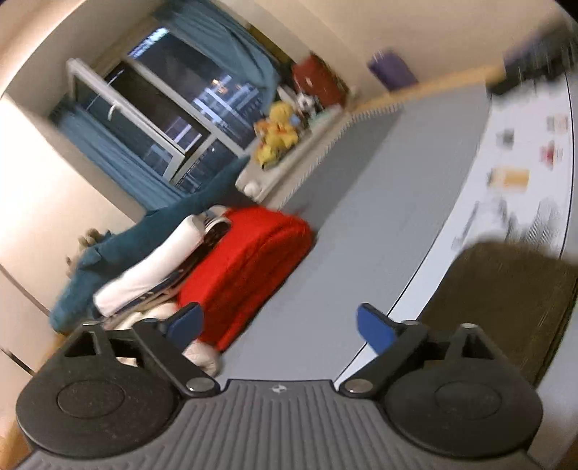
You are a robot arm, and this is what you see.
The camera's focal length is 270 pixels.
Operator: Of pixel (186,173) and pixel (86,195), which has the smaller depth?
Robot: Pixel (86,195)
Operator: Which is closer: pixel (127,443), pixel (316,150)?
Robot: Pixel (127,443)
Operator: Estimate the camera's range to pixel (365,103).
Robot: Approximately 1.44 meters
Operator: Work out how far pixel (105,71) is from the camera's viewpoint.
Robot: Approximately 1.45 meters
Operator: Depth reading at pixel (250,195)?
Robot: Approximately 1.48 meters
